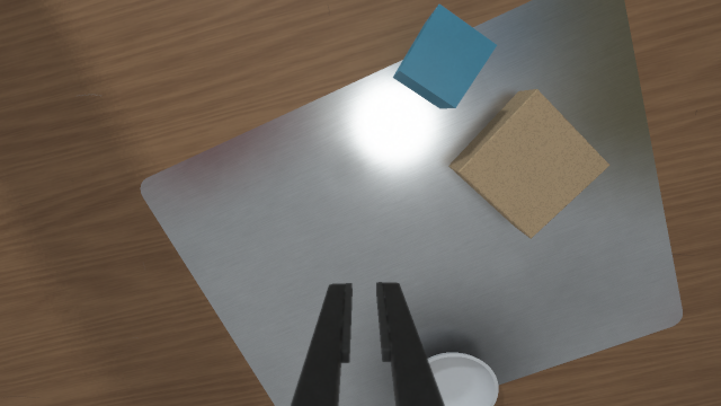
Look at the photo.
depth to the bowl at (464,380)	28.9 centimetres
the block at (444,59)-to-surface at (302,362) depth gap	10.3 centimetres
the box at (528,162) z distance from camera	21.4 centimetres
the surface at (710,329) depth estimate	28.1 centimetres
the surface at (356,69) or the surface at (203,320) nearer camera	The surface at (356,69)
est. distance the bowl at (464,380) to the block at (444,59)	26.4 centimetres
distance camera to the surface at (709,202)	25.0 centimetres
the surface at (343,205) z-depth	24.9 centimetres
